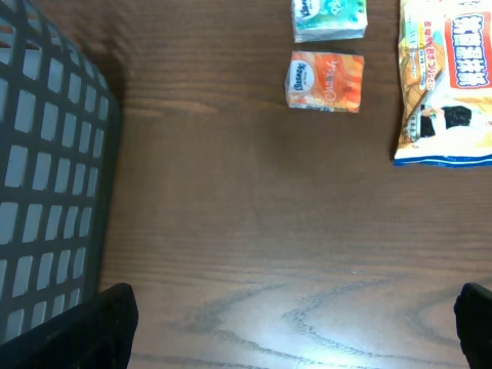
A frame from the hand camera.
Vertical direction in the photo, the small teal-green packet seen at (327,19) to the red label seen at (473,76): down.
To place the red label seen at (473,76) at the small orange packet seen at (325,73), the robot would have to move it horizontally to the left in the image.
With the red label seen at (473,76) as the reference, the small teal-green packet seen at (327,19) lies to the left in the picture.
